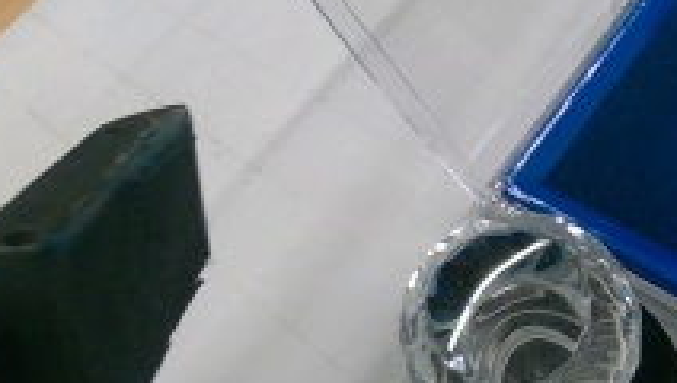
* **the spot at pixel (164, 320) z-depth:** 9.4 cm
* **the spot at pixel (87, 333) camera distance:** 7.6 cm
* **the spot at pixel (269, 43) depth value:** 24.4 cm
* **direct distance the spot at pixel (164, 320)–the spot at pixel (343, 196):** 11.0 cm
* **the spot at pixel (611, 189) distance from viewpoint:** 15.5 cm
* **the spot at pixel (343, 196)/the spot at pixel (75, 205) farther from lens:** the spot at pixel (343, 196)
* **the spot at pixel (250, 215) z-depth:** 20.9 cm
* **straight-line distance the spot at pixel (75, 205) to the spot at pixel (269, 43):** 17.4 cm
